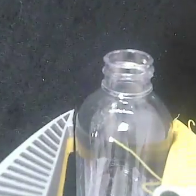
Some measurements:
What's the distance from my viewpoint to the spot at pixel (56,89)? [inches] 6.9
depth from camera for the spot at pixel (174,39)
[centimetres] 16.6
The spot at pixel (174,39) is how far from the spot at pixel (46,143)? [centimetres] 10.8
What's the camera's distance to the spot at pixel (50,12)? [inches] 6.4
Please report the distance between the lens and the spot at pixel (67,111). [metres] 0.180
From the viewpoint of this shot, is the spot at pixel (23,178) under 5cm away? no
